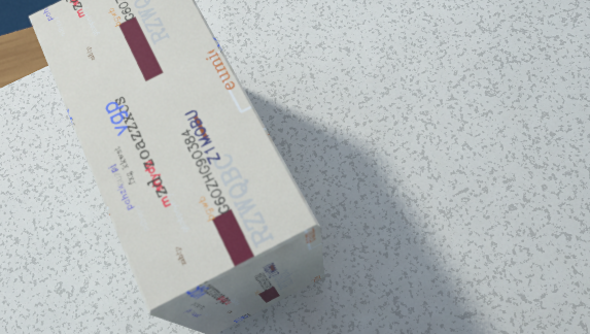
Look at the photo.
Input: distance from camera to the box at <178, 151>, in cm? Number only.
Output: 15.8
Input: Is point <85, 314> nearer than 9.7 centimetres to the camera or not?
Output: No
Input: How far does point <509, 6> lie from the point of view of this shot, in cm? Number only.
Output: 26.3
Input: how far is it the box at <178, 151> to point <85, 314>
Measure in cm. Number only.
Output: 10.7
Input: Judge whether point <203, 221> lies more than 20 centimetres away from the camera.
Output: No
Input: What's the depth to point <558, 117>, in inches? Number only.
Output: 9.5
